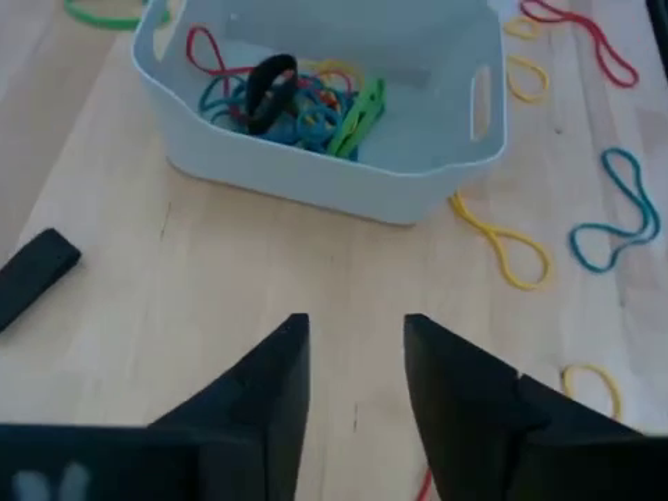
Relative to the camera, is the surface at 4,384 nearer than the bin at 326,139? yep
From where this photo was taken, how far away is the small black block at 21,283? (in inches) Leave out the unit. 8.4
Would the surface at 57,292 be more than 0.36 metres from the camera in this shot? nope
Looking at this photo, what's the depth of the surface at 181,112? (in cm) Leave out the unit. 21.8
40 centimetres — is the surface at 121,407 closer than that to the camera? yep
